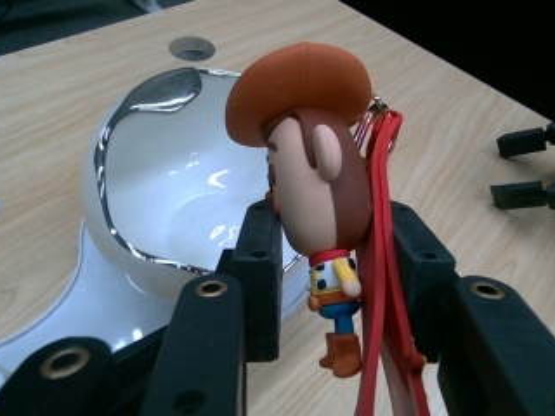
Along the viewing direction, how far away is the spot at (417, 137), in cm? Tell me briefly.
That's 37.7 centimetres.
How far would I have to move to get from the shiny white bowl seen at (108, 215) to the red strap seen at (382, 260) in a straight line, in cm? Tell me briefly.
12.5 centimetres or so.
distance from the spot at (103, 241) to the spot at (269, 241), in cm? Tell me briefly.
I get 12.3 centimetres.
does the camera sit more than 9.2 centimetres from the shiny white bowl seen at (108, 215)
(yes/no)
yes
How far away does the red strap seen at (382, 260) sit from the point where this was shot, in cm? Tell me briefly.
Roughly 8.4 centimetres.
